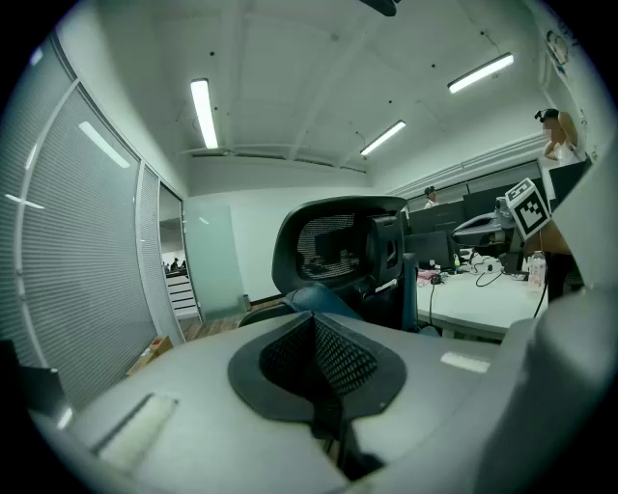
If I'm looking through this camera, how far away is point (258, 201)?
About 2.88 m
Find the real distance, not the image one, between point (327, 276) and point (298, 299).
About 0.08 m
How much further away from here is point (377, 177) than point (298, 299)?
About 3.75 m
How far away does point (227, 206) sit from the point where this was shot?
About 2.60 m
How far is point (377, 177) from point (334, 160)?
About 1.40 m
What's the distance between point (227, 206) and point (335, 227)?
About 2.98 m
